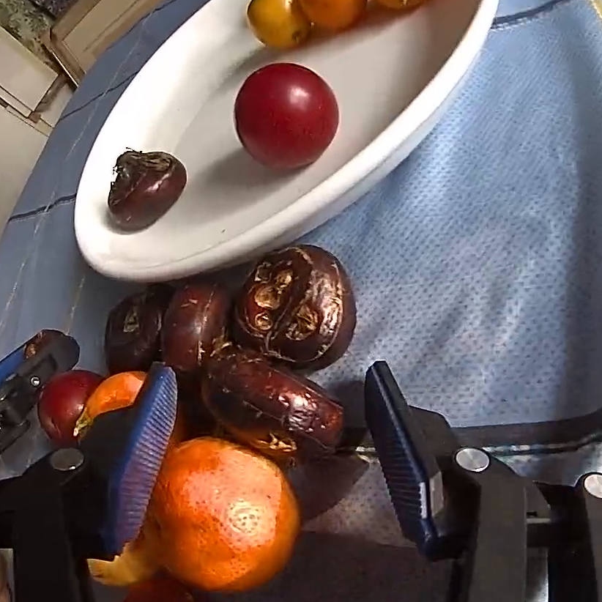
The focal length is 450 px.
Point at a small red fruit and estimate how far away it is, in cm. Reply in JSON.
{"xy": [287, 111], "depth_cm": 15.5}
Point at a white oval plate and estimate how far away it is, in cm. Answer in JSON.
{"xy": [392, 72], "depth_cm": 17.7}
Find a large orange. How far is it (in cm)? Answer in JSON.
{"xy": [222, 515], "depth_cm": 9.6}
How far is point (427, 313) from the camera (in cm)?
12.7
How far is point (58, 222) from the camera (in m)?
0.376
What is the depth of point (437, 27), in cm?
16.9
